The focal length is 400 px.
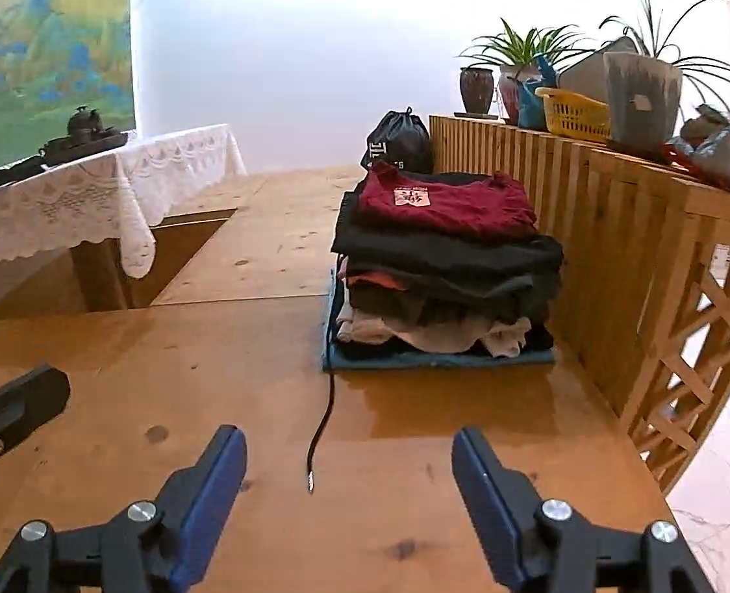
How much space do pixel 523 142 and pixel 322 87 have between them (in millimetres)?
1285

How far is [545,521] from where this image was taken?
70 millimetres

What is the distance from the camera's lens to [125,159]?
538mm

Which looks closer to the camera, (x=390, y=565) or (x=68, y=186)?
(x=390, y=565)

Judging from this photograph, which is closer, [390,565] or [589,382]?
[390,565]

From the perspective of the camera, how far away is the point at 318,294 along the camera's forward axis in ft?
2.128

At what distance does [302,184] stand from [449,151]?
1.961ft

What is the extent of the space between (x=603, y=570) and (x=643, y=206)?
1.255ft

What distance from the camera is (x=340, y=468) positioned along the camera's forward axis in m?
0.339

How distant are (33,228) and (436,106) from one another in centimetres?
164.0

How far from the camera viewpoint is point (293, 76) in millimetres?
1588

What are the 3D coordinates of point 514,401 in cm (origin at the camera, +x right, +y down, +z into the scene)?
(16.6, 11.2, 40.7)

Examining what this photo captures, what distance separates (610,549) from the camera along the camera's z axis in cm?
6.3

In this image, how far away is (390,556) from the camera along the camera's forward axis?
0.257 metres

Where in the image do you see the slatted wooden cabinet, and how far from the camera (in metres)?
(639, 232), 0.338 metres

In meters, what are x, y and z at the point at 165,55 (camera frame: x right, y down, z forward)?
(-0.925, -1.170, 1.474)

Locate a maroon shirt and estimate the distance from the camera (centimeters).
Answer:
(444, 203), 45.3 centimeters

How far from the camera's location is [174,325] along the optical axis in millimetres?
579

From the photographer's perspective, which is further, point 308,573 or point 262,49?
point 262,49
